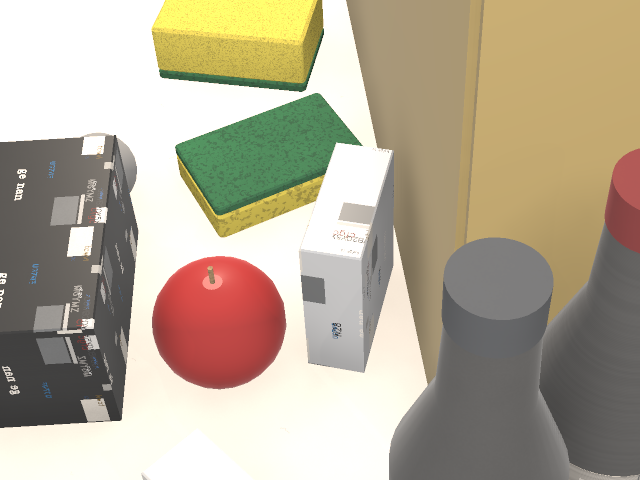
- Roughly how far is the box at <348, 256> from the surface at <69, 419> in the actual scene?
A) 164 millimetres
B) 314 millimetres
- A
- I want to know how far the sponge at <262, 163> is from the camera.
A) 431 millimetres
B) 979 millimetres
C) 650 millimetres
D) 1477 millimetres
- C
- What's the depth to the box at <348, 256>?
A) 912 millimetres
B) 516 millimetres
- B
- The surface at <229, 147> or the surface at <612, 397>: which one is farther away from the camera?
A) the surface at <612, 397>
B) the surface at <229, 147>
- B
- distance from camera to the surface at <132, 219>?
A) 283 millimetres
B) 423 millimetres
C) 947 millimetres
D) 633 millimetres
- D
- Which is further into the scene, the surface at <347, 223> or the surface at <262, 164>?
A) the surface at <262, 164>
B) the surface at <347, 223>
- A
